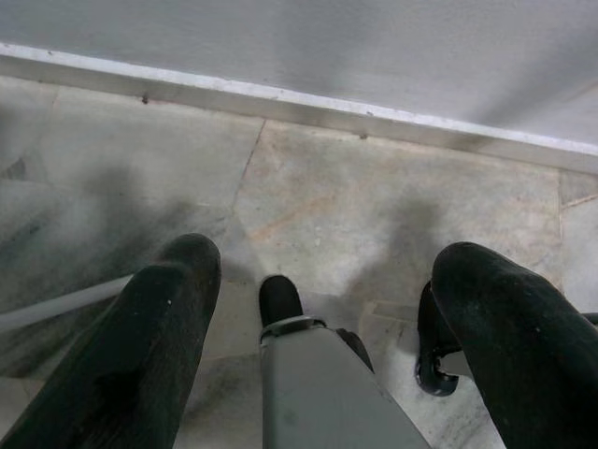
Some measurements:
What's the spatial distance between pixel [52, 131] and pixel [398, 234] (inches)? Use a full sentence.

The 3D distance between pixel [52, 131] and pixel [398, 234] comes to 24.6 inches.

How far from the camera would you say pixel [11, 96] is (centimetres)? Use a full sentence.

Pixel [11, 96] has a depth from the camera of 63.6 centimetres.

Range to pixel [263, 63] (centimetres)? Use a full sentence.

In this image, the depth of pixel [263, 63] is roughly 50.7 centimetres.

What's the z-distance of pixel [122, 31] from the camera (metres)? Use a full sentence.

In camera coordinates, pixel [122, 31] has a depth of 0.480 metres.

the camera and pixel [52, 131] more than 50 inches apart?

No.

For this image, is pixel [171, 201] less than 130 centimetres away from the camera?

Yes.

